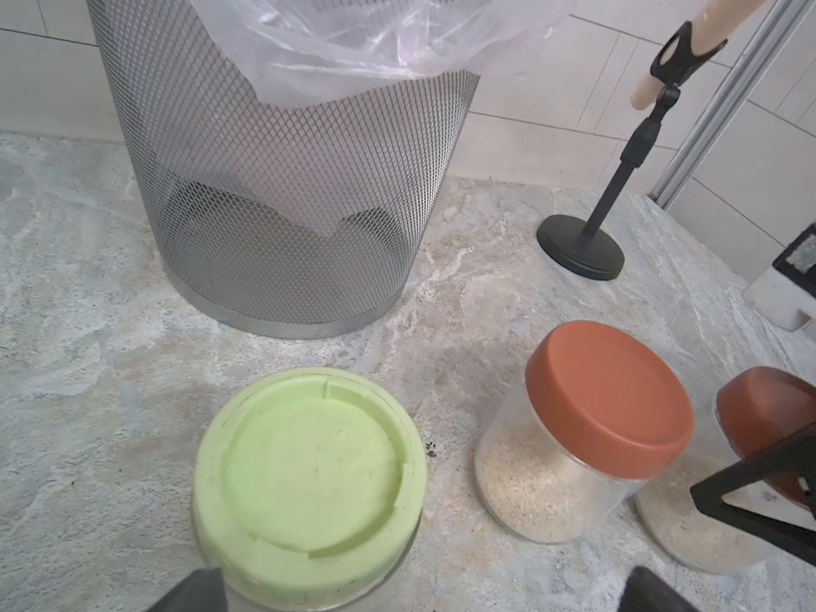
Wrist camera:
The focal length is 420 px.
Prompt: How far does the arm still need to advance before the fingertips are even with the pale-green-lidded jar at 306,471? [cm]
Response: 5.0

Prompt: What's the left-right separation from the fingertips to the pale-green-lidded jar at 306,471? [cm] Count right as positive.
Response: -4.0

